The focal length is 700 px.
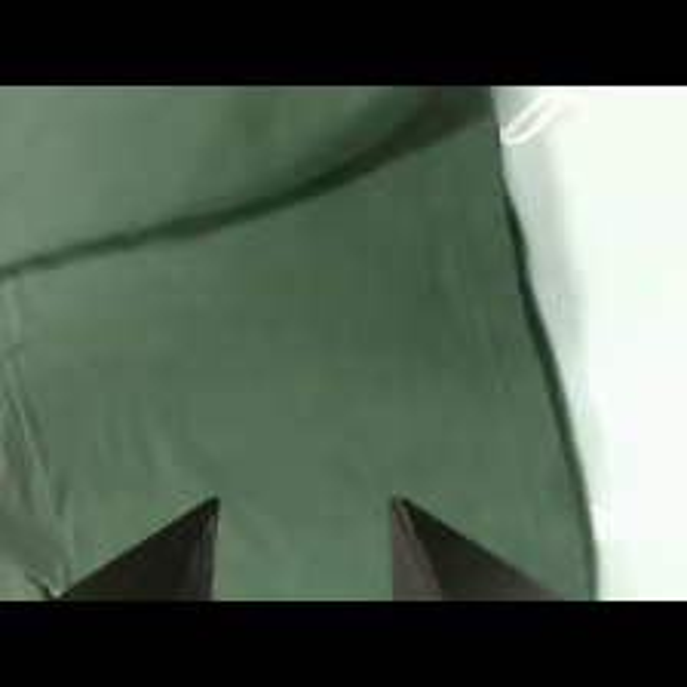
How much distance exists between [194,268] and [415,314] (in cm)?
11.7

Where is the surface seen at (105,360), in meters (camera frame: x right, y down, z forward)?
(-0.105, -0.012, 0.384)

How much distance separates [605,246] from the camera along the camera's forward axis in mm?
200

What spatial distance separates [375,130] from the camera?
240 mm

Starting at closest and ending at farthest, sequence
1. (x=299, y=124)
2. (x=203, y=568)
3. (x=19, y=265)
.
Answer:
(x=203, y=568)
(x=299, y=124)
(x=19, y=265)

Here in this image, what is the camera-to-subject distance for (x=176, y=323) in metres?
0.337

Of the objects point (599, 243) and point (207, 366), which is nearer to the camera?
point (599, 243)

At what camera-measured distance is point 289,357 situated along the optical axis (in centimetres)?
29.3

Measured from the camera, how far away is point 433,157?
228 millimetres

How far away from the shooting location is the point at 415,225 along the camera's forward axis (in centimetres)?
23.8

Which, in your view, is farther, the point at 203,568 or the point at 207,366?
the point at 207,366

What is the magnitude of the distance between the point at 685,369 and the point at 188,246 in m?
0.208

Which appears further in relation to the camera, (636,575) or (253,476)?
(253,476)

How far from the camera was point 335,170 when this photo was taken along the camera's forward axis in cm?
25.5

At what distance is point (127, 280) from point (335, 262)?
13.5 cm

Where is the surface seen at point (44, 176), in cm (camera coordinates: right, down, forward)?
(-13.7, -11.1, 38.1)

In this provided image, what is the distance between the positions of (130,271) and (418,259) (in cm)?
16.7

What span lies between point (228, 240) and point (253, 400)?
70 millimetres

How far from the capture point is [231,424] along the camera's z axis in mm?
327

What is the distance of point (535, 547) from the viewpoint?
23.7 cm

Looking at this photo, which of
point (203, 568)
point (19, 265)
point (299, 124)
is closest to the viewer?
point (203, 568)

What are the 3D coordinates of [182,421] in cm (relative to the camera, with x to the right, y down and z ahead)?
(-5.8, 2.0, 35.1)

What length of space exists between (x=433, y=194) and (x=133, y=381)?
0.663 ft
